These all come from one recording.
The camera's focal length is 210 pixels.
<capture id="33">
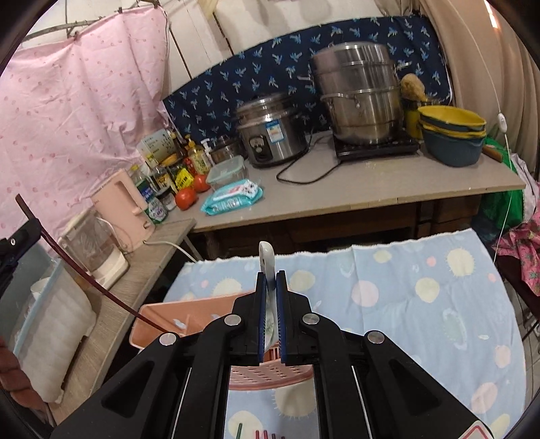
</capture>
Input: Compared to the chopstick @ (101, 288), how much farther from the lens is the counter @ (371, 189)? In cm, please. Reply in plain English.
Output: About 30.2 cm.
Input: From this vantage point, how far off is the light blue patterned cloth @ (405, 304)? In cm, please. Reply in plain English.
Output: About 25.1 cm.
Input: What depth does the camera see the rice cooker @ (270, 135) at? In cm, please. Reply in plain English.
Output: I'd say 68.5 cm.
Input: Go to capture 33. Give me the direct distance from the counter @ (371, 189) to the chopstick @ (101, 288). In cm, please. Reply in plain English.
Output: ~54.9 cm
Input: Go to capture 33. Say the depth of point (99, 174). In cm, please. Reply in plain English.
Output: The depth is 61.8 cm.
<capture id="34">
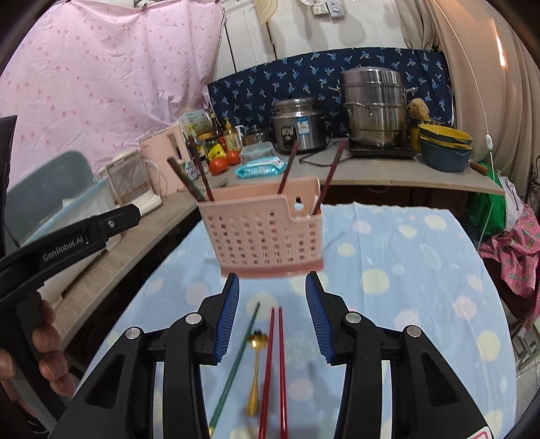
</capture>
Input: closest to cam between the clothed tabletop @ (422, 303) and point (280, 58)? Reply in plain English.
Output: The clothed tabletop @ (422, 303) is closest.
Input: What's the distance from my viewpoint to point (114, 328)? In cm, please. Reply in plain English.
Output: I'd say 28.6 cm.
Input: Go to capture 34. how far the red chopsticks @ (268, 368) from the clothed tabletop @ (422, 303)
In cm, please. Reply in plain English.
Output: That's roughly 23.7 cm.
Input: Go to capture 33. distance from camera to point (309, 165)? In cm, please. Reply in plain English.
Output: 68.2 cm, roughly.
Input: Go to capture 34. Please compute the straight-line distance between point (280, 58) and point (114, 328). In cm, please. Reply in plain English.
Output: About 143.0 cm apart.
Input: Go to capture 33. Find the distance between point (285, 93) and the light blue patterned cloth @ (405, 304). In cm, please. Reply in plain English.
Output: It's about 75.0 cm.
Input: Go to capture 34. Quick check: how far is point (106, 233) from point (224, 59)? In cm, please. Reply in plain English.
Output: It comes to 146.7 cm.
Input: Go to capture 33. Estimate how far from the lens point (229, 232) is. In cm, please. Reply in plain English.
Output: 72.9 cm or so.
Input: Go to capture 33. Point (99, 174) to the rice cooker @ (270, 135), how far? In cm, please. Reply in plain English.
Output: ~70.8 cm
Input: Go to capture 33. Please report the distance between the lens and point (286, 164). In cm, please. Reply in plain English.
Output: It's 75.4 cm away.
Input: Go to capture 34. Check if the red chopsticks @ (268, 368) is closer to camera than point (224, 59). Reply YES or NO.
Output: YES
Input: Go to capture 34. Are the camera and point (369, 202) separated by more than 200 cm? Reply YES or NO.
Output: NO
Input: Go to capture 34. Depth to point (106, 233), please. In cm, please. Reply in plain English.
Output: Roughly 11.2 cm.
